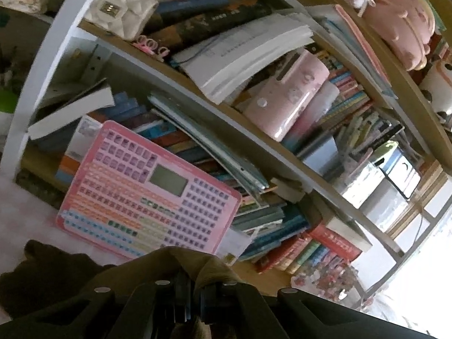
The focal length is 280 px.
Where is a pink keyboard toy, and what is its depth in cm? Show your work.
Pixel: (146, 189)
Endpoints: (122, 256), (175, 155)
Span in pixels = sqrt((175 - 122)^2 + (256 - 155)^2) = 114 px
True span ≈ 21.2 cm
Depth = focal length * true span / span in pixels = 280 * 21.2 / 114 = 52.1 cm
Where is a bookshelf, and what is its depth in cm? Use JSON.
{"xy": [235, 104], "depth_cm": 45.8}
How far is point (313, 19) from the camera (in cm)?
37.0
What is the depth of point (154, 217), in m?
0.509
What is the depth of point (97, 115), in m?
0.466
